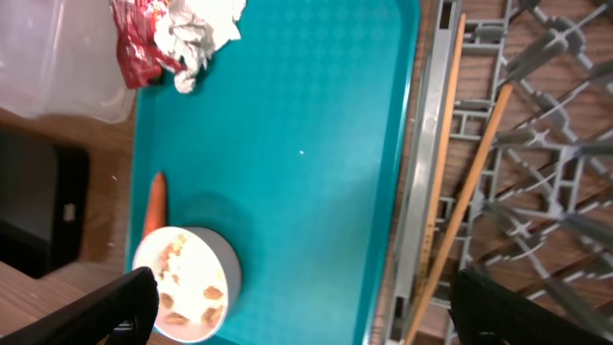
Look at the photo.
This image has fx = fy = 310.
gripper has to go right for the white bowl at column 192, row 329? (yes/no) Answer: No
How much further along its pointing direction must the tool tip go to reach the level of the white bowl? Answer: 15.6 centimetres
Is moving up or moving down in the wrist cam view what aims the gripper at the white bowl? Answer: Down
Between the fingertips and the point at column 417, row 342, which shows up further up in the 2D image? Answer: The fingertips
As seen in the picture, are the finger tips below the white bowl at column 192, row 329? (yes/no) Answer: No
